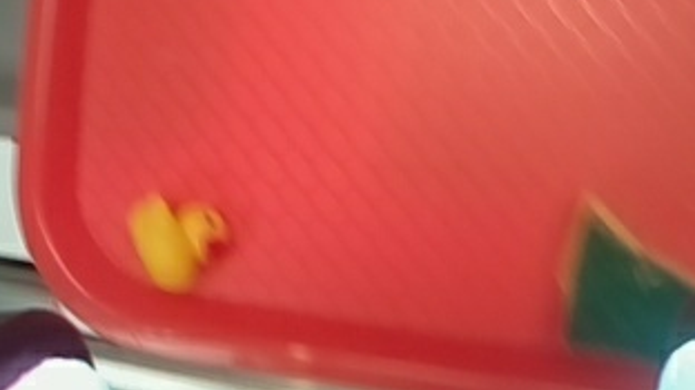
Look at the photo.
the yellow duck at pixel x=177, y=239 grasp width - 31 mm
camera-to-yellow duck at pixel x=177, y=239 distance - 253 mm
